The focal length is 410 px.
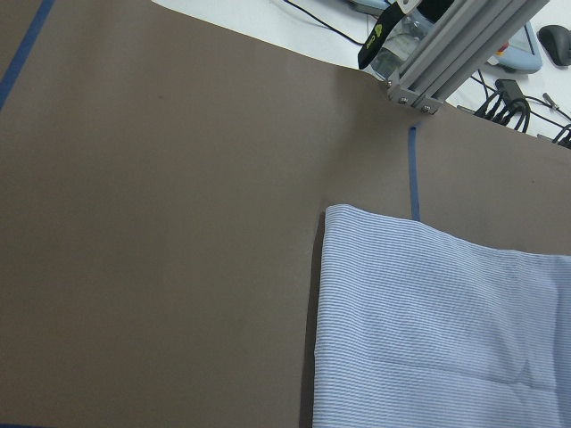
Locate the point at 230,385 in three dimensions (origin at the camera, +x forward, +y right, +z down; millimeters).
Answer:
(307, -41, 125)

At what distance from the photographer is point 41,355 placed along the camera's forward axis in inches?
10.79

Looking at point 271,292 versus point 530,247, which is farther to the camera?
point 530,247

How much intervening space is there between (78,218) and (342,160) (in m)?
0.25

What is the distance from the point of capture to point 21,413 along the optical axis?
10.16 inches

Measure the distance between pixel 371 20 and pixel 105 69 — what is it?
0.51 m

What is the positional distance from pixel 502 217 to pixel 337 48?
14.43 inches

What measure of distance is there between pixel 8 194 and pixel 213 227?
0.505ft

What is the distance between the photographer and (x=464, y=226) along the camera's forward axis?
456 millimetres

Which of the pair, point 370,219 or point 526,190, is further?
point 526,190

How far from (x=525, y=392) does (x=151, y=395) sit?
341 millimetres

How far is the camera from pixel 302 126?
1.419ft

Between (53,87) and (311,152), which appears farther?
(311,152)

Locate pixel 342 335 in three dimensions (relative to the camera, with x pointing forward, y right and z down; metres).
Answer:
(0.342, 0.046, 0.098)

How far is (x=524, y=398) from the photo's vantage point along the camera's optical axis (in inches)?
15.36

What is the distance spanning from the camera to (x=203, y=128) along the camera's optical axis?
1.278 feet

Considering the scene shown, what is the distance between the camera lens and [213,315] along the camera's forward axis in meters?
0.32

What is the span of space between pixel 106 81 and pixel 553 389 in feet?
1.70

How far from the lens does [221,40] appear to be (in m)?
0.44

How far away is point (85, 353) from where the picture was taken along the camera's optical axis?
0.28 m

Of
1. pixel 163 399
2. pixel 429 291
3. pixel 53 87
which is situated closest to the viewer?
pixel 163 399

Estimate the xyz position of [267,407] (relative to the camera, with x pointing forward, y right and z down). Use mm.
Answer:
(310, -14, 143)

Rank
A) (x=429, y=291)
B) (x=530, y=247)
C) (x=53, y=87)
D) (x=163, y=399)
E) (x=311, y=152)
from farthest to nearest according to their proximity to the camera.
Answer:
(x=530, y=247)
(x=311, y=152)
(x=429, y=291)
(x=53, y=87)
(x=163, y=399)
